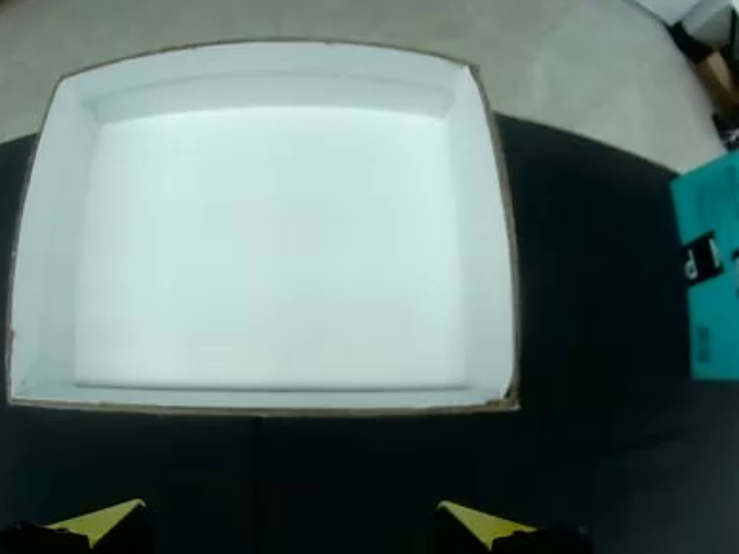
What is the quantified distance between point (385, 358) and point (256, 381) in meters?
0.116

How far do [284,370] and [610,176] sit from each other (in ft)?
1.545

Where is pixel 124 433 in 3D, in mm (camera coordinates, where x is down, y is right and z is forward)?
(137, -221, 296)

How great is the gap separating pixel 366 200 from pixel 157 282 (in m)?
0.209

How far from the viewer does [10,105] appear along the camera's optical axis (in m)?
0.407

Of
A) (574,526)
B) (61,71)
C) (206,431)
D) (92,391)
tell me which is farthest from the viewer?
(61,71)

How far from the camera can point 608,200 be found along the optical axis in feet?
1.460

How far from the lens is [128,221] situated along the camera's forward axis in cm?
33.7

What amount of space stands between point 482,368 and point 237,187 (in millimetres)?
273

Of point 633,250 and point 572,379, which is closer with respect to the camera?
point 572,379

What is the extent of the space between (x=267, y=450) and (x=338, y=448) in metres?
0.063

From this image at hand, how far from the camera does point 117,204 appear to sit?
0.339m

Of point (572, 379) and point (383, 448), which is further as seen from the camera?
point (572, 379)

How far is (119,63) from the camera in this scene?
27.1cm

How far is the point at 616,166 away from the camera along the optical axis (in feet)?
1.517

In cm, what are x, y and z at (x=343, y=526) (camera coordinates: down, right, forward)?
(22.5, -1.6, 31.6)

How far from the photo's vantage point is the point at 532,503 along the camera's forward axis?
353 millimetres

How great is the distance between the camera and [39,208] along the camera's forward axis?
0.248 metres

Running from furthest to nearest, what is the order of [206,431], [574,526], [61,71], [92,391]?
[61,71] → [574,526] → [206,431] → [92,391]

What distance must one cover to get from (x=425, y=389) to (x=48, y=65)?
69.4 centimetres

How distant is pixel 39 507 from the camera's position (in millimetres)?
257

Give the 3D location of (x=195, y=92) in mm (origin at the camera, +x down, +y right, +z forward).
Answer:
(-193, -160, 345)
